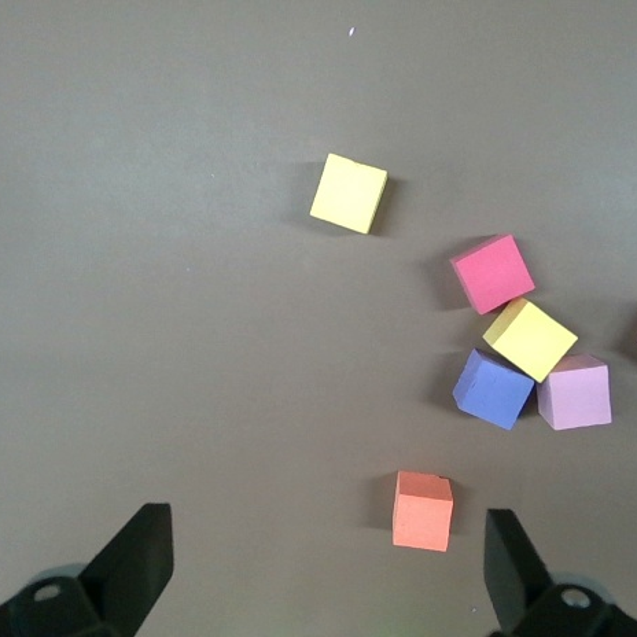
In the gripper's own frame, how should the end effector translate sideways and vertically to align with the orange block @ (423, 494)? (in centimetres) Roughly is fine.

8 cm to the right, then 15 cm down

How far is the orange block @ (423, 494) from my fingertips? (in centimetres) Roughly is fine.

approx. 44 cm

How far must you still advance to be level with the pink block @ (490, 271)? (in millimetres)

approx. 374 mm

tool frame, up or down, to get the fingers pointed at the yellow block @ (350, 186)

up

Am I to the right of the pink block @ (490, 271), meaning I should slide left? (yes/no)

no

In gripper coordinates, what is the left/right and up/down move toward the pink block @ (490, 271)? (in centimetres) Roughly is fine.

14 cm to the right, then 9 cm up

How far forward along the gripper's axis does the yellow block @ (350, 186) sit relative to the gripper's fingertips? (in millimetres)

approx. 371 mm

